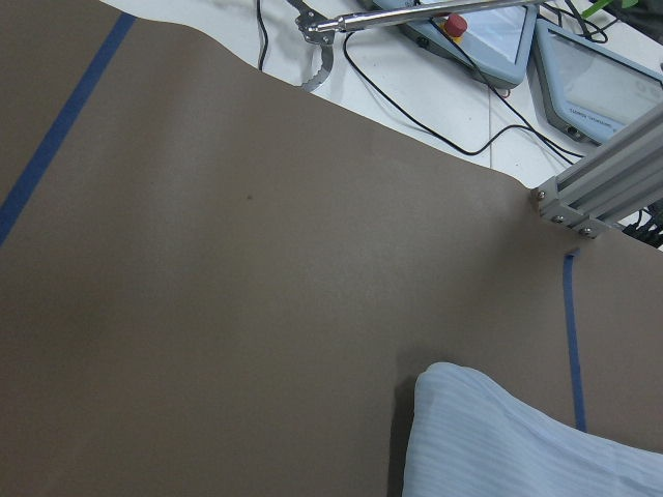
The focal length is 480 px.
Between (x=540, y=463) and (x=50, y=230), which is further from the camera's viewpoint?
(x=540, y=463)

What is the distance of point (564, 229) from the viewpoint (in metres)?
0.439

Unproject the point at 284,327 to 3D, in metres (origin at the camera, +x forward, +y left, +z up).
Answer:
(0.293, 0.029, -0.046)

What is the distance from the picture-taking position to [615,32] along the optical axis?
0.936 m

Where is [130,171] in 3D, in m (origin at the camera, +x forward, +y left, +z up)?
(0.298, 0.125, 0.049)

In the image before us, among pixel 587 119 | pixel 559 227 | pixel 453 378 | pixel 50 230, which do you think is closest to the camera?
pixel 50 230

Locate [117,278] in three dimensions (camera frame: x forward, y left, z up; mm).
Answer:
(267, 119, -15)

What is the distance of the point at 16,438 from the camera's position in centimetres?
21.8

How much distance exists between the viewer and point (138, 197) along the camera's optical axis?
0.293m

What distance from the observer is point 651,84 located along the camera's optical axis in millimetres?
840

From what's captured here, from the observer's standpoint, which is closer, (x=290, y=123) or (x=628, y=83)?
(x=290, y=123)

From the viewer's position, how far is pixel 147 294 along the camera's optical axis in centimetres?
27.0

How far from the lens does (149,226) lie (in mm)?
287

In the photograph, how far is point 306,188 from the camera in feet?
1.135

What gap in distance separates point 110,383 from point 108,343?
0.069ft

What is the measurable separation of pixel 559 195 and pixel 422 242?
0.463ft

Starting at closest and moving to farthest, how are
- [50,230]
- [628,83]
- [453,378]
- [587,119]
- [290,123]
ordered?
[50,230], [453,378], [290,123], [587,119], [628,83]

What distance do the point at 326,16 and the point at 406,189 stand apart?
0.344 meters

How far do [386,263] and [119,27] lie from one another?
254 mm

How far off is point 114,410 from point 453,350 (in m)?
0.215

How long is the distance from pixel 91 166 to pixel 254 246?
0.354 ft

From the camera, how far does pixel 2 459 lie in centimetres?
21.3

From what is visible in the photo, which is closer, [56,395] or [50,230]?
[56,395]
